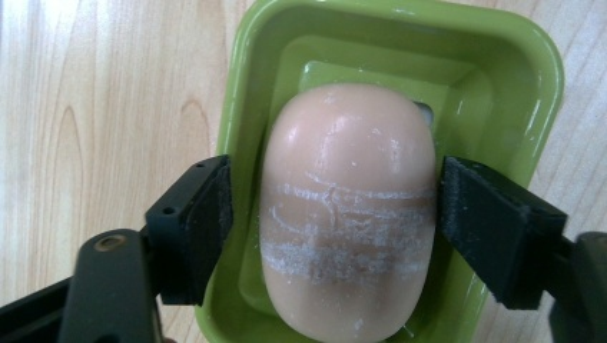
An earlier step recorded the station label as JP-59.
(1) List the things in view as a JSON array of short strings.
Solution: ["bar of soap", "soap dish", "wooden surface", "gripper fingers"]
(2) distance from camera to pixel (118, 85)? [mm] A rough figure will do.
Solution: 138 mm
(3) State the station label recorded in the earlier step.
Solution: JP-59
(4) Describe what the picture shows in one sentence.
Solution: A pinkish-beige bar of soap with whitish marks sits in a green dish on a light wooden surface, with black gripper fingers on either side.
(5) Distance from camera to pixel (520, 326) minus distance to the green soap dish at pixel (537, 70): what is it? [mm] A rough figure will do.
Solution: 44 mm
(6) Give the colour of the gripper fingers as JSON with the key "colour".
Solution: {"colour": "black"}
